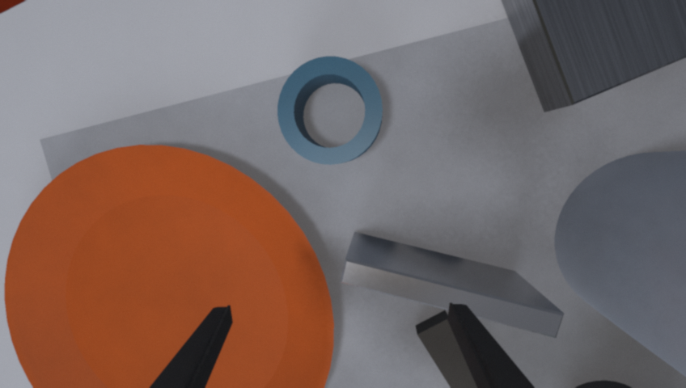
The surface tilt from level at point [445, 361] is 0°.
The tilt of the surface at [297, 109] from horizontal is 89°.
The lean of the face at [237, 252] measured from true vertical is 90°.
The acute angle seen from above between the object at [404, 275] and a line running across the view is 13°.
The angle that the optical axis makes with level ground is 81°.
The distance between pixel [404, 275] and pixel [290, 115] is 3 inches.
